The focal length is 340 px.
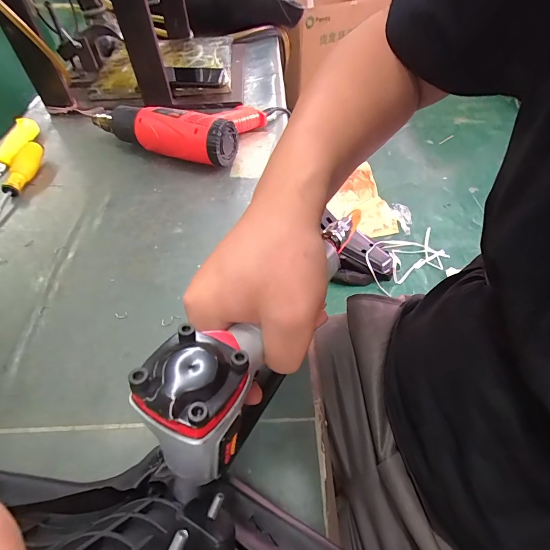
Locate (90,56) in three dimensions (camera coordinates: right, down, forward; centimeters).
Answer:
(-40.3, -47.7, 74.3)

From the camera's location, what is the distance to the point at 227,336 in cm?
17.0

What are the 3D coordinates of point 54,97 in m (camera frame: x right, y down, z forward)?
(-0.421, -0.339, 0.649)

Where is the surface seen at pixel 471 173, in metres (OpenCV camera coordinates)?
(1.019, -0.523, 1.734)

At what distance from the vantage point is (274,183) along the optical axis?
0.689 feet

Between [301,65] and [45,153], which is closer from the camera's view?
[45,153]

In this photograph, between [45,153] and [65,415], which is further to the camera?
[45,153]

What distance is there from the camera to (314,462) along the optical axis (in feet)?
0.908

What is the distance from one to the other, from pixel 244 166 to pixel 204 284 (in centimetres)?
40.6

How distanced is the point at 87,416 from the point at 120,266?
0.182m

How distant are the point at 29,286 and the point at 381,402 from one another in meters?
0.431

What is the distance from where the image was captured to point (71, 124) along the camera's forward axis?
653 mm

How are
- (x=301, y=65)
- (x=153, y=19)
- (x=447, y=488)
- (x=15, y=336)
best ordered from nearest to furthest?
(x=447, y=488), (x=15, y=336), (x=153, y=19), (x=301, y=65)

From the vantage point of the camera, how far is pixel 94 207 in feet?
1.617

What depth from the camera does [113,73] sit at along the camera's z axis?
0.716m

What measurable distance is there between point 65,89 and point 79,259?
1.364 feet

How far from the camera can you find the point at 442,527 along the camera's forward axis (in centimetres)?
30.4

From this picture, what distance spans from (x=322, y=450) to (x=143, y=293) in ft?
0.845

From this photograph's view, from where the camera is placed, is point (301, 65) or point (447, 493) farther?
point (301, 65)

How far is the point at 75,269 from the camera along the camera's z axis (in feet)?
1.369

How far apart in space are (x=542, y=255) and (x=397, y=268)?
45.63 inches

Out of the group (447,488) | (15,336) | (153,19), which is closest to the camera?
(447,488)

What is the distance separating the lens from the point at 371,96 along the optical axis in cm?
26.0
